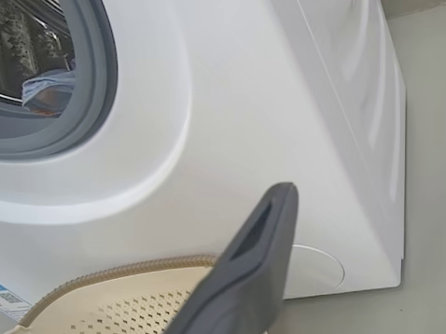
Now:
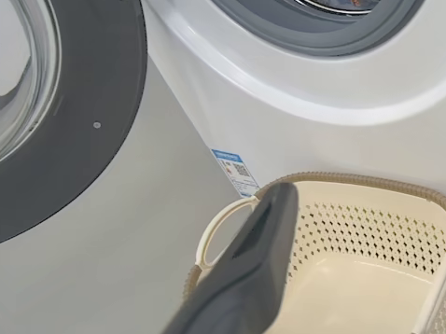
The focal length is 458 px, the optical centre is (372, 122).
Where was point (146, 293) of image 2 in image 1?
out of view
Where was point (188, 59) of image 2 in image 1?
out of view
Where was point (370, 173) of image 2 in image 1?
[143, 259]
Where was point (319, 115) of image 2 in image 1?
[64, 217]
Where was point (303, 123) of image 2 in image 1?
[51, 231]
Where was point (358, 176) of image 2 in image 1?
[132, 266]
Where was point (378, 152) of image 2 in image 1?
[140, 236]
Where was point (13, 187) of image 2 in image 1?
out of view
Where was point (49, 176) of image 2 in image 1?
out of view
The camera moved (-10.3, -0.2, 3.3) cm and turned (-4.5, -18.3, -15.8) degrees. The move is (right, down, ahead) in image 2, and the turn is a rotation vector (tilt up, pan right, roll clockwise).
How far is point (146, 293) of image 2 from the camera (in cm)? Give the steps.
In image 1: out of view, so can't triangulate
Depth: about 65.7 cm
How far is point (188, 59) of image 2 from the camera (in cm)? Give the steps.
In image 1: out of view, so can't triangulate
Depth: about 55.2 cm
